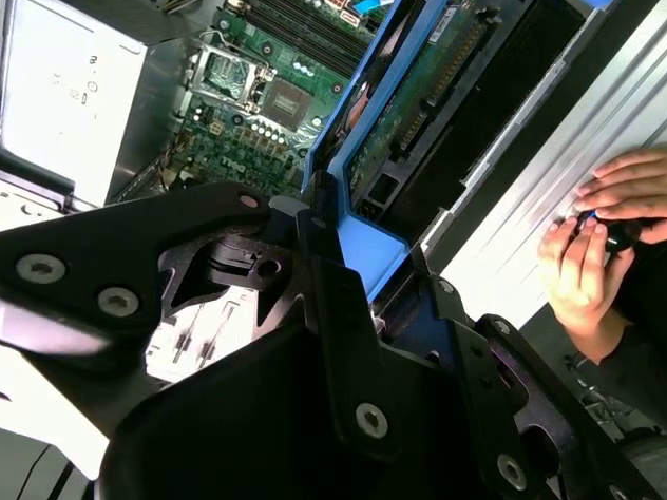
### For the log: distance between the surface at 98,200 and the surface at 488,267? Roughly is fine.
Straight line: 45 centimetres.

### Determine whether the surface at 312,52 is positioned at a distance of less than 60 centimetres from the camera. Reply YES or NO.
YES

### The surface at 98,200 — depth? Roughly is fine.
Roughly 32 centimetres from the viewpoint.

